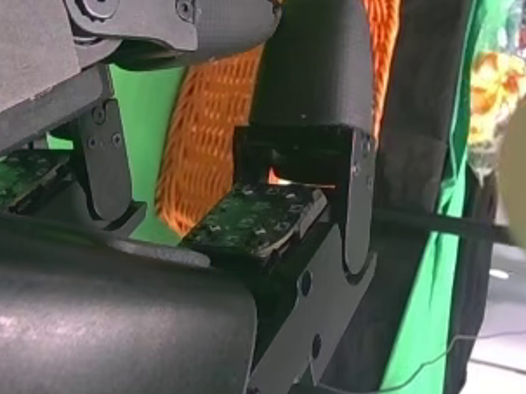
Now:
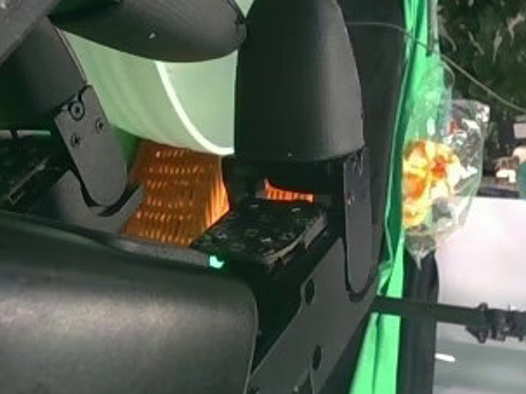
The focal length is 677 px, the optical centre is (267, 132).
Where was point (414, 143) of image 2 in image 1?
[484, 55]
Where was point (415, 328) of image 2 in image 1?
[472, 248]
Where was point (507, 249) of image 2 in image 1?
out of view
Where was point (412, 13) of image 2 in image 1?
out of view
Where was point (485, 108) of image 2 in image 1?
out of view
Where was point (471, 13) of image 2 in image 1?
out of view
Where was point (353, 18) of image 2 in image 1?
out of view
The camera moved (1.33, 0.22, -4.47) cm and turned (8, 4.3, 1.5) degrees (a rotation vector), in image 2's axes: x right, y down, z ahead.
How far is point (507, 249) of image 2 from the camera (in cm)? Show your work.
In image 1: out of view, so can't triangulate
Depth: about 190.9 cm
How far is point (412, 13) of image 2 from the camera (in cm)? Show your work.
In image 1: out of view, so can't triangulate
Depth: about 114.5 cm
